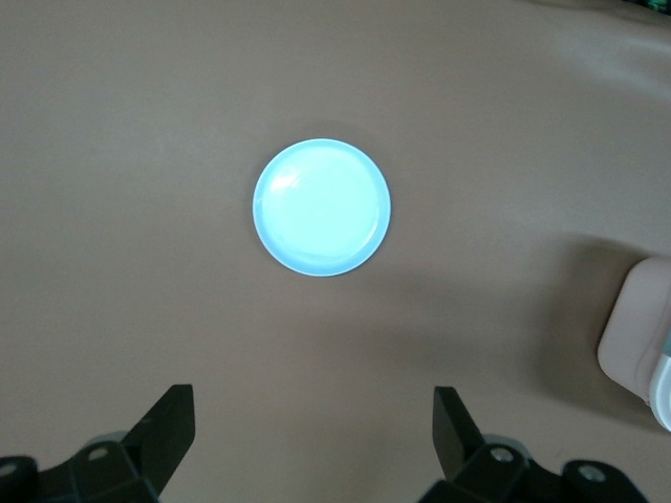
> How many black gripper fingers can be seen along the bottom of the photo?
There are two black gripper fingers.
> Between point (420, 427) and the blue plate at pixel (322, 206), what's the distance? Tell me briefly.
About 36.2 centimetres, straight-line.
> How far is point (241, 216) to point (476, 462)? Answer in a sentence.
It comes to 50.4 centimetres.
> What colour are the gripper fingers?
They are black.
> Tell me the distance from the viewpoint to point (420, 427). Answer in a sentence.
I'd say 61.2 centimetres.
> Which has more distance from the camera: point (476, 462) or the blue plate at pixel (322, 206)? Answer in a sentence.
It would be the blue plate at pixel (322, 206).
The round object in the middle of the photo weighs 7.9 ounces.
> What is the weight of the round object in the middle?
It weighs 7.9 ounces.
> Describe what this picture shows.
A round, light blue plate-like object sits on a plain greyish surface, with two black gripper fingers at the bottom and part of a white object at the right edge.
